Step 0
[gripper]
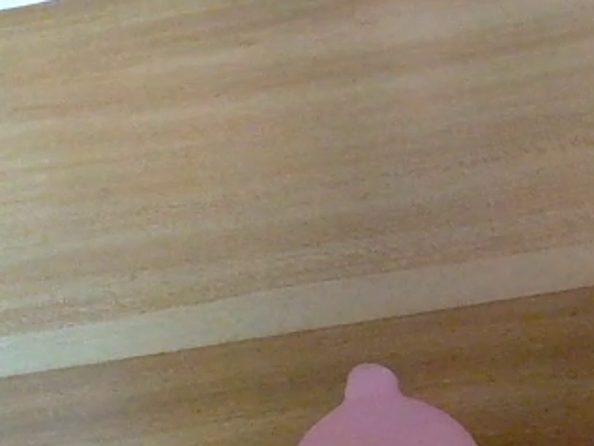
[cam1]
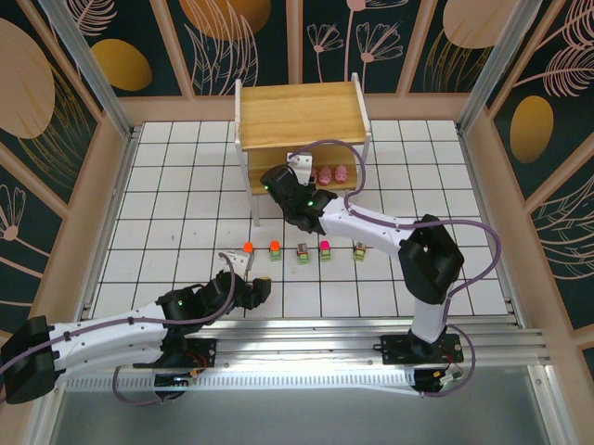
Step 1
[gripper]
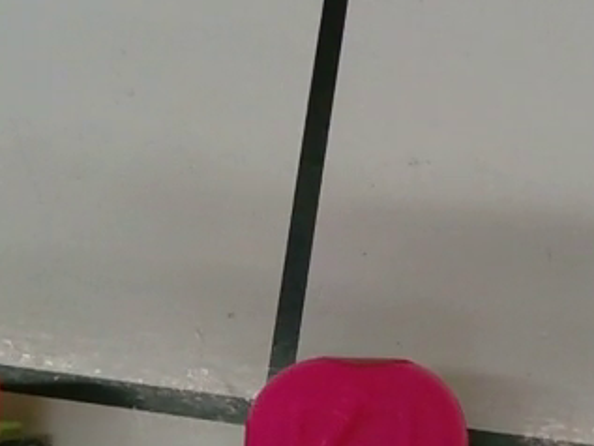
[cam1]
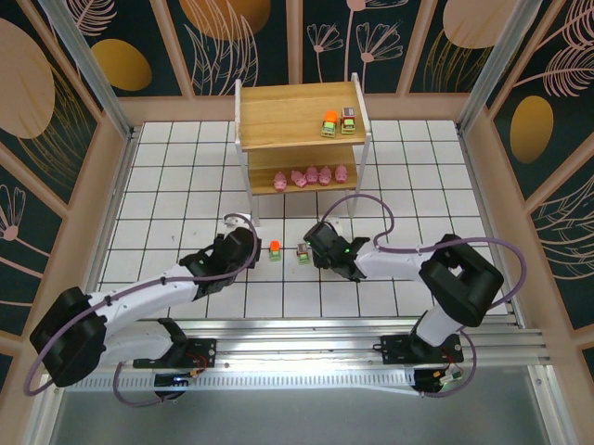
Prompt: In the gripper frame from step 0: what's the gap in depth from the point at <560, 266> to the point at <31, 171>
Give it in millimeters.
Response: 47

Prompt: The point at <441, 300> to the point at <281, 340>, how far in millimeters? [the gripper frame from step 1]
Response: 25

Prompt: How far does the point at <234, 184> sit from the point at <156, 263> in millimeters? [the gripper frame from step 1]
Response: 17

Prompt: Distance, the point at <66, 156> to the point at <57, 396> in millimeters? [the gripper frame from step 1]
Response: 38

